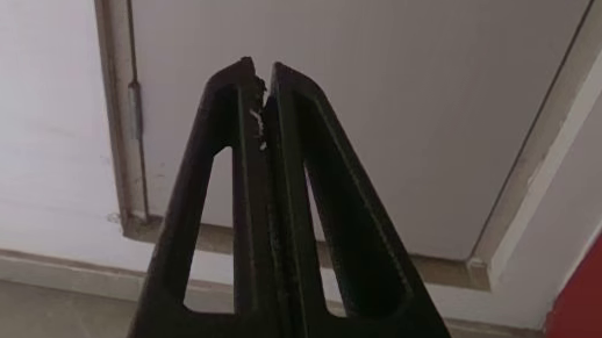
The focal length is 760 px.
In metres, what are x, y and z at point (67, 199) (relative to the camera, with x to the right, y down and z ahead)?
(-0.356, 0.046, 1.136)

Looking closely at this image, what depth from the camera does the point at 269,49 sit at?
909 mm

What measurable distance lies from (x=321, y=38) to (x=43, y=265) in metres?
0.665

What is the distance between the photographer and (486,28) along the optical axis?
0.874 meters

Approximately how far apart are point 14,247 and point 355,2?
29.40 inches

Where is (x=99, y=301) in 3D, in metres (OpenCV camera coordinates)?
(-0.350, 0.229, 1.307)

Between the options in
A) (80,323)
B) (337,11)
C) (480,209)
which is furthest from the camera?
(80,323)

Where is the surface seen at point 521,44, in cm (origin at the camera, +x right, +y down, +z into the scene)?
(24.3, -14.1, 88.9)

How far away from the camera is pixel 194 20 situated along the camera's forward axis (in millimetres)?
893

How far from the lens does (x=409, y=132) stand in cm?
100.9

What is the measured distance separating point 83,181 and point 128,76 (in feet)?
0.697

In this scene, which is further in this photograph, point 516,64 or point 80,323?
point 80,323

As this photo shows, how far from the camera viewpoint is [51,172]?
42.87 inches

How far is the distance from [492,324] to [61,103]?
757 millimetres

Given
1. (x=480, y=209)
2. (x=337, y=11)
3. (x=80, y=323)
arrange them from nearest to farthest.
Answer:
1. (x=337, y=11)
2. (x=480, y=209)
3. (x=80, y=323)

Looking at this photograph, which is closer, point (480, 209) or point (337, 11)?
point (337, 11)

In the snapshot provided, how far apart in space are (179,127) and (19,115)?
8.68 inches

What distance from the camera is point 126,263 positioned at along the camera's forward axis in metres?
1.255

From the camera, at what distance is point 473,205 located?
1.110 metres

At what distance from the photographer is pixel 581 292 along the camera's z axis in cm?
109.2

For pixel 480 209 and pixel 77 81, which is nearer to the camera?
pixel 77 81

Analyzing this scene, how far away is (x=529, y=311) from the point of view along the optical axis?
1235 mm

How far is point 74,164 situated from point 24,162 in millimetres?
77
